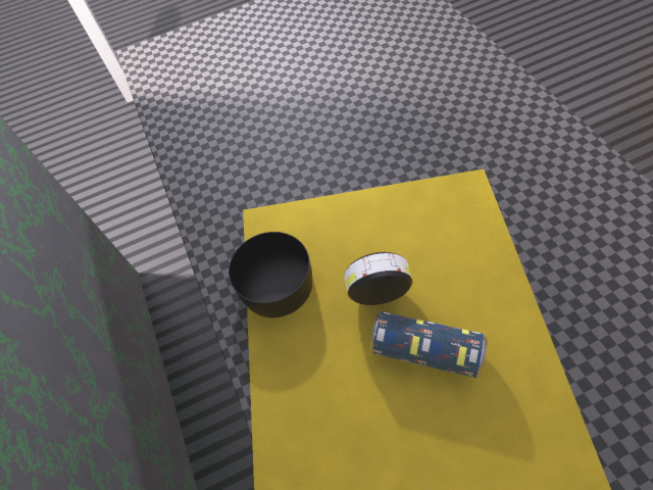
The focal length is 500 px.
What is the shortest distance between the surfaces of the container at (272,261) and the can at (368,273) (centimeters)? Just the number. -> 4.7
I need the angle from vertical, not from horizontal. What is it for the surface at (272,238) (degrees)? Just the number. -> 1
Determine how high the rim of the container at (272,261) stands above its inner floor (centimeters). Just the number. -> 4.6
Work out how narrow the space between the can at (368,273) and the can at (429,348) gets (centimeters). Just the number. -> 2.4
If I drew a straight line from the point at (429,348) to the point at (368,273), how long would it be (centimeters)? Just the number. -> 11.4
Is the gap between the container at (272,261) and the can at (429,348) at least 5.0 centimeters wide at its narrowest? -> Yep.
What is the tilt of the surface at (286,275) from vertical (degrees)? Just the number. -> 90
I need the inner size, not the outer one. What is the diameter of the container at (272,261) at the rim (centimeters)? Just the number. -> 10.8
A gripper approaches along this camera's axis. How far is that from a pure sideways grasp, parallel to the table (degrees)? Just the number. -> 57
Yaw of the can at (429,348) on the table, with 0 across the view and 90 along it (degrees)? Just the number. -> 16
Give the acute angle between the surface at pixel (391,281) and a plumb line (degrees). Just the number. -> 0
